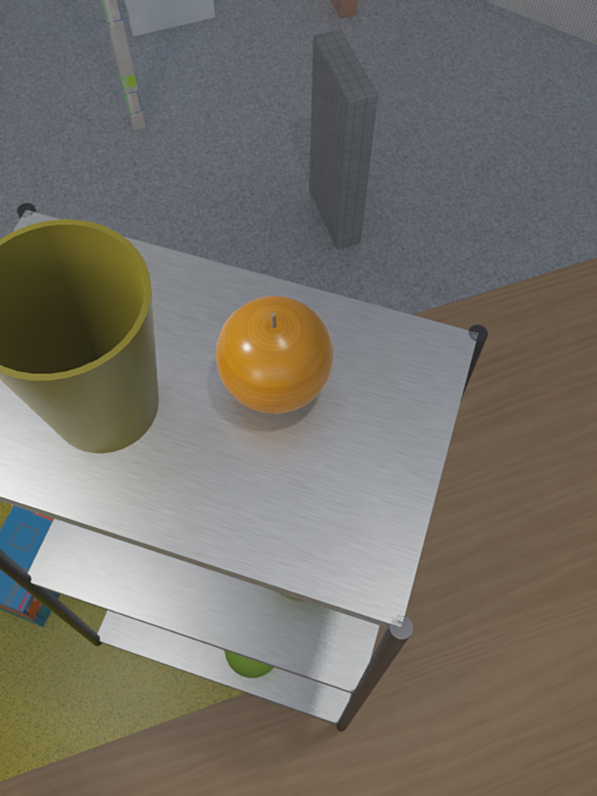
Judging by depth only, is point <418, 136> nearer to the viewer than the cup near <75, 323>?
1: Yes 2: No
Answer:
2
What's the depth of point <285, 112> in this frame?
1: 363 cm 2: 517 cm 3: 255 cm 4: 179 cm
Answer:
3
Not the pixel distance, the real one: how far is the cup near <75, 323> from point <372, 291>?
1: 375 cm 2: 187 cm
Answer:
2
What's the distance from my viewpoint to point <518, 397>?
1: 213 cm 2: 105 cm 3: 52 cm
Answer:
2
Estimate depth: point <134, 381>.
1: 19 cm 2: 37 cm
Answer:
2
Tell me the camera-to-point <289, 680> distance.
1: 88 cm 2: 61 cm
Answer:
1
